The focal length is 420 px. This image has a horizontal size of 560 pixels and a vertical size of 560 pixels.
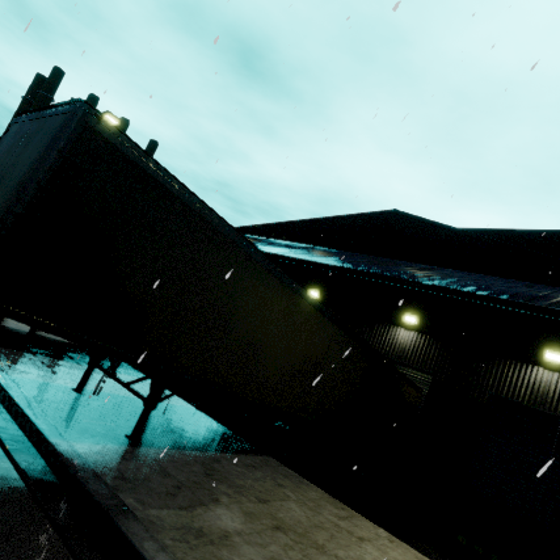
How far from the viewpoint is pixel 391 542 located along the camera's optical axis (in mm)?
7382

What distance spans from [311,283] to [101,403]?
14.2 meters

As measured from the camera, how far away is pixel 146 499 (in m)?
5.22

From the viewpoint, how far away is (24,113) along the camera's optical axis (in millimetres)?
6695

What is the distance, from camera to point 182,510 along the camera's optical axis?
5.32 m

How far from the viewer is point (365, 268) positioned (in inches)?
545

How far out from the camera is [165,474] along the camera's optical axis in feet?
20.4

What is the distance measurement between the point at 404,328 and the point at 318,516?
11826 mm

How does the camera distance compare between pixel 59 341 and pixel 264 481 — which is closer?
pixel 264 481

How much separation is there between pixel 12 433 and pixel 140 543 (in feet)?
9.90

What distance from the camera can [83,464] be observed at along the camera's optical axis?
17.6 feet

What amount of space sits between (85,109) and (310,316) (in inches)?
252

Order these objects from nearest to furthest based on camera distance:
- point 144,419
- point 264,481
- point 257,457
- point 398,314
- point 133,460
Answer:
point 133,460 < point 144,419 < point 264,481 < point 257,457 < point 398,314

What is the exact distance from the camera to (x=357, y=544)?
6.62 meters

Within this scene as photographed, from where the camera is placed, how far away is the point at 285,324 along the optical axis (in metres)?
9.26

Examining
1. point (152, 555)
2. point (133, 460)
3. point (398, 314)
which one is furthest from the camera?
point (398, 314)

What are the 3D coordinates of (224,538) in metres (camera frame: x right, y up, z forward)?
(-0.68, -3.13, 5.08)

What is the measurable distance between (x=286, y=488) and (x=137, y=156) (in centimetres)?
639

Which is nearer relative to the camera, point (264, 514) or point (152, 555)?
point (152, 555)

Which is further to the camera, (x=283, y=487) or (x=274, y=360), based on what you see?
(x=274, y=360)

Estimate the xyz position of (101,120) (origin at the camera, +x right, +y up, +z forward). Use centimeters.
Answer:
(-238, 213, 546)

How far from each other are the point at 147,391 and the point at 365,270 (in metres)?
7.24

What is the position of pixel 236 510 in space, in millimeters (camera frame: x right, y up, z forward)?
(-629, -3300, 5998)
